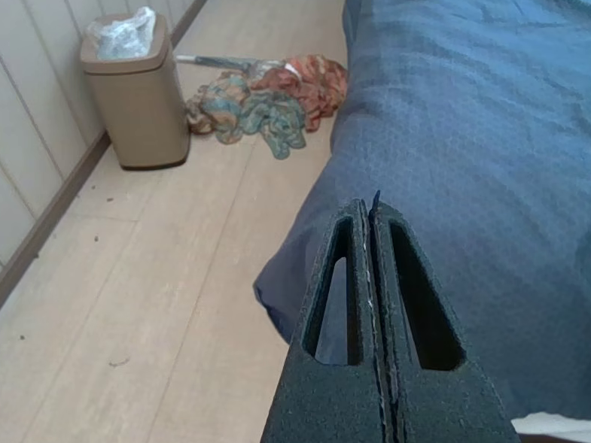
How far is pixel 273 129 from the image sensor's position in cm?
134.9

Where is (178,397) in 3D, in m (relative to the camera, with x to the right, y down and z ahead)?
(-0.216, 0.329, 0.917)

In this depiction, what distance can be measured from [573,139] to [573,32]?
158 millimetres

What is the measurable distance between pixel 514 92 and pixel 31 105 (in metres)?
1.027

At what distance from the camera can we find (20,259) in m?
1.136

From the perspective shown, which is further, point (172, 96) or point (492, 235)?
point (172, 96)

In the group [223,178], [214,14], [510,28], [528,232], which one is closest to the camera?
[528,232]

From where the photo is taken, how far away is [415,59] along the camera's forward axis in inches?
18.24

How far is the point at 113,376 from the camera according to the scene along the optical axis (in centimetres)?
95.7

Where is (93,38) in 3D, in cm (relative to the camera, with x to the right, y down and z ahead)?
(-45.0, -41.0, 113.0)

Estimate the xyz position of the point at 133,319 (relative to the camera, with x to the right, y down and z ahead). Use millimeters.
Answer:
(-336, 204, 1036)

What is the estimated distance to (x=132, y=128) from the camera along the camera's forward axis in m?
1.203

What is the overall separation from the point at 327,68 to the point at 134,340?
0.891m

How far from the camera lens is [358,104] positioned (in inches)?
18.34

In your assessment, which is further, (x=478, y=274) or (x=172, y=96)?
(x=172, y=96)

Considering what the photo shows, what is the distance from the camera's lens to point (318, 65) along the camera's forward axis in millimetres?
1408

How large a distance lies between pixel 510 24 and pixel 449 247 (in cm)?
27.8

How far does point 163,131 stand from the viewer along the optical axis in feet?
4.057

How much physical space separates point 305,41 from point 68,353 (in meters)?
1.163

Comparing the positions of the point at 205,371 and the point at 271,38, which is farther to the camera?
the point at 271,38

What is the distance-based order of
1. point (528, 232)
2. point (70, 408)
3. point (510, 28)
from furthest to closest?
point (70, 408) → point (510, 28) → point (528, 232)

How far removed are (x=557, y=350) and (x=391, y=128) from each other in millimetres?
221

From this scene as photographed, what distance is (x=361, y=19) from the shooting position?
1.948ft
